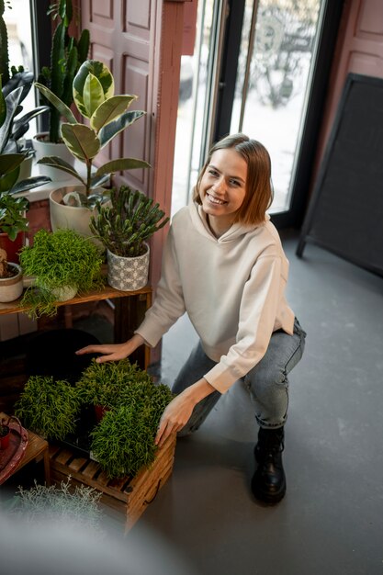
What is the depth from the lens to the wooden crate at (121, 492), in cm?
161.0
